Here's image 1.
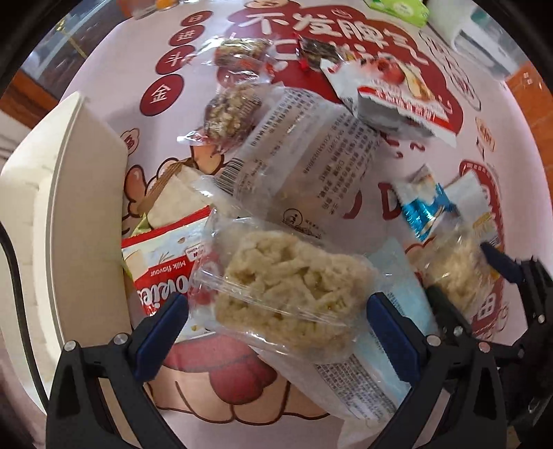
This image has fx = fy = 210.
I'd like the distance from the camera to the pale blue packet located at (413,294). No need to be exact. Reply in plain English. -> Along the camera's viewing axis, the pale blue packet located at (413,294) is 13 cm out.
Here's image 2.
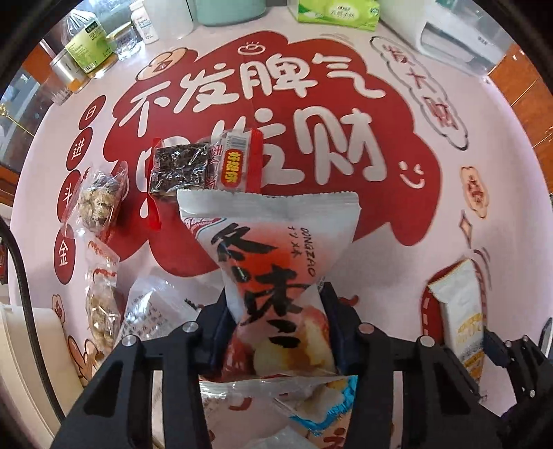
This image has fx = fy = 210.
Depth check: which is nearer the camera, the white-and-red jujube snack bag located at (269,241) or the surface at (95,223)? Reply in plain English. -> Looking at the white-and-red jujube snack bag located at (269,241) and the surface at (95,223), the camera sits closer to the white-and-red jujube snack bag located at (269,241).
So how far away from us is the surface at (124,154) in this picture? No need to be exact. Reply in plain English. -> The distance between the lens and the surface at (124,154) is 16 cm.
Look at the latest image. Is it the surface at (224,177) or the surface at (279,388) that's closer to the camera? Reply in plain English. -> Between the surface at (224,177) and the surface at (279,388), the one more in the foreground is the surface at (279,388).
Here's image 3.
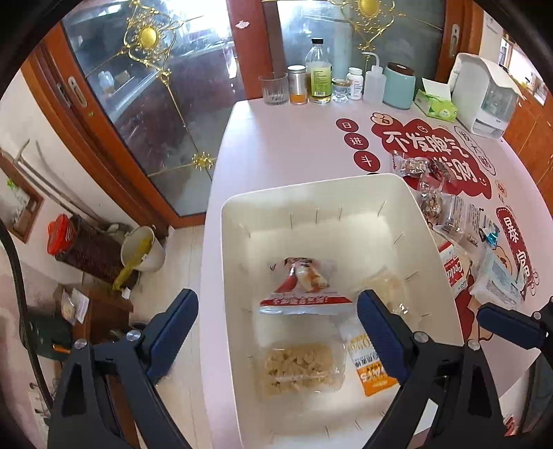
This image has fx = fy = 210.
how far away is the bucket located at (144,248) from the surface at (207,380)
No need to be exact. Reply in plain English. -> The 3D distance between the surface at (207,380) and the bucket located at (144,248) comes to 107 cm.
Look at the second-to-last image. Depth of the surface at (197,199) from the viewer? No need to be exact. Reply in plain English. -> The z-distance from the camera to the surface at (197,199) is 10 cm.
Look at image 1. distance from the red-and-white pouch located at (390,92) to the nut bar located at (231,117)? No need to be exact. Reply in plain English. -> The direct distance between the red-and-white pouch located at (390,92) and the nut bar located at (231,117) works out to 11 cm.
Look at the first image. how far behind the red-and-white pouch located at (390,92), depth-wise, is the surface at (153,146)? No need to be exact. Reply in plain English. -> The difference in camera distance, the surface at (153,146) minus the red-and-white pouch located at (390,92), is 6 cm.
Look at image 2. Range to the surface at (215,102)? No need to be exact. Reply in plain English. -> The z-distance from the camera to the surface at (215,102) is 16 cm.
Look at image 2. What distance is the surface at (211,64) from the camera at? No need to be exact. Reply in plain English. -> From the lens, the surface at (211,64) is about 18 cm away.
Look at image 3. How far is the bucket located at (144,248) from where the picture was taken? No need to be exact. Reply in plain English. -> The photo places the bucket located at (144,248) at a depth of 105 cm.
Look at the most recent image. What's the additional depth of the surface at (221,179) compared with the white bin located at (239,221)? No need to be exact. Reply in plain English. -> Subtracting the depth of the white bin located at (239,221) from that of the surface at (221,179) gives 11 cm.
